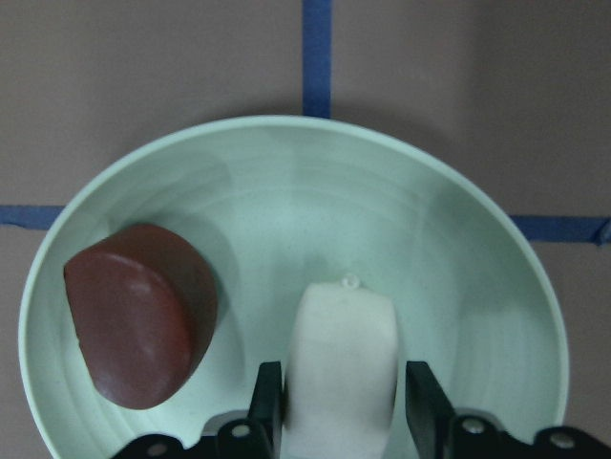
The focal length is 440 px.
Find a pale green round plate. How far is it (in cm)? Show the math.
Position in the image: (289, 203)
Endpoints: (24, 294), (543, 270)
Apparent span = √((543 − 24)² + (294 − 270)²) = 520 px
Actual span ≈ 17.7 cm
Distance from the camera = focal length × actual span / apparent span = 440 × 17.7 / 520 = 15.0 cm
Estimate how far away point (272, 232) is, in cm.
16.7
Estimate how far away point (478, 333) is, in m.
0.167
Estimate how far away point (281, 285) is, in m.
0.173
